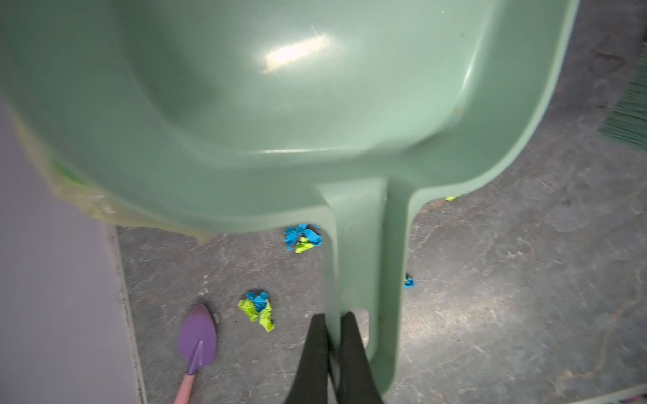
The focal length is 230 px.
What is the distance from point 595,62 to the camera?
1.120ft

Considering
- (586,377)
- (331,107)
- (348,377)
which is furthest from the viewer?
(586,377)

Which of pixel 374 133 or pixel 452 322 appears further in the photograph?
pixel 452 322

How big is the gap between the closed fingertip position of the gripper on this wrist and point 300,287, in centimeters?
30.1

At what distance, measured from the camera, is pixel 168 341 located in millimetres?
407

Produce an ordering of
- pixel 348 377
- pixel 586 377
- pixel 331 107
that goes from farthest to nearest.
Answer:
pixel 586 377 > pixel 331 107 > pixel 348 377

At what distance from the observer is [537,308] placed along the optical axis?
0.330 metres

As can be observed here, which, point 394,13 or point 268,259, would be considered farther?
point 268,259

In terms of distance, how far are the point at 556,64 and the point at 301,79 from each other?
0.280 ft

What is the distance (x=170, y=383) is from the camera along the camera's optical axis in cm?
40.2

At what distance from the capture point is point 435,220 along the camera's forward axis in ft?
1.172

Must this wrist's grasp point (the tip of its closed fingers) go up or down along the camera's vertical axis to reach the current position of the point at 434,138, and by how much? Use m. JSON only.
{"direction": "up", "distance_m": 0.075}

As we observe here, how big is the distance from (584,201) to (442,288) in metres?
0.235

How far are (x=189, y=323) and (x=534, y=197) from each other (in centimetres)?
58.7

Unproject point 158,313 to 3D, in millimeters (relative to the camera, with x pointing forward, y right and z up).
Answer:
(413, -308, -195)

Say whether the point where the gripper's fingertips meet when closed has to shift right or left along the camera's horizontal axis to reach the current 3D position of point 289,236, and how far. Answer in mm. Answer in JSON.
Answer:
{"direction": "left", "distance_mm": 61}

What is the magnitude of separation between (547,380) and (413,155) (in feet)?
1.454

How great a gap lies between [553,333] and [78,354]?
0.760 m

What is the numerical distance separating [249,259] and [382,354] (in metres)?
0.345

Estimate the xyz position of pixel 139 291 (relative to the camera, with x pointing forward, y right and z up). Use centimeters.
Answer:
(42.1, -34.9, -16.1)

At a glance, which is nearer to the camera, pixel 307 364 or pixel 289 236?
pixel 307 364

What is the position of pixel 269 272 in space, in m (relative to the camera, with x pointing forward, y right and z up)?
(0.389, -0.100, -0.117)

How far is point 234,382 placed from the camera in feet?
1.263

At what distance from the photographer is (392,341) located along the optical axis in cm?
8.7

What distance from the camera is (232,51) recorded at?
0.068m

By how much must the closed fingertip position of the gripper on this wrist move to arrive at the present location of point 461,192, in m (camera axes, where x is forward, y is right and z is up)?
(-0.018, 0.045, 0.053)

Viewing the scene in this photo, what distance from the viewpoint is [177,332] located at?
1.331 ft
